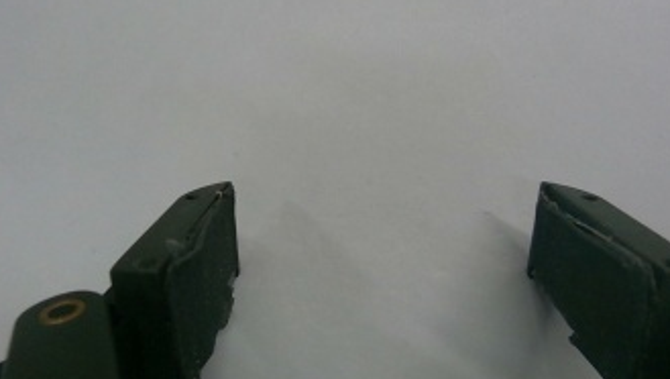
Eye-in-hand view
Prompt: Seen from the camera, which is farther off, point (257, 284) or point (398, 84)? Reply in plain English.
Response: It's point (398, 84).

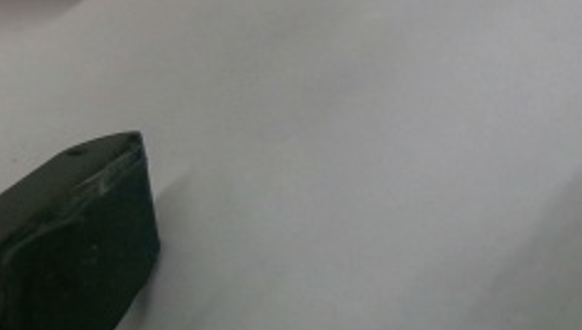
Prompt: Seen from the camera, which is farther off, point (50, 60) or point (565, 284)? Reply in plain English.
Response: It's point (50, 60).

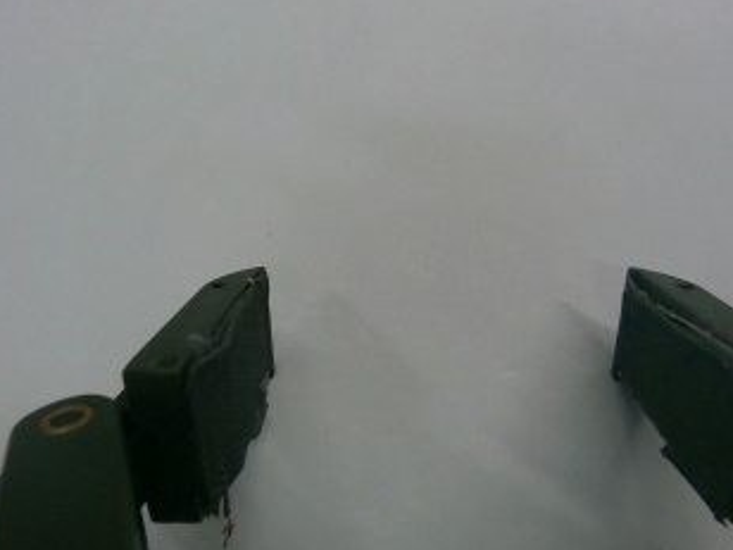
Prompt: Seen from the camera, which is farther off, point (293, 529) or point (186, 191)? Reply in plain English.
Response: It's point (186, 191).

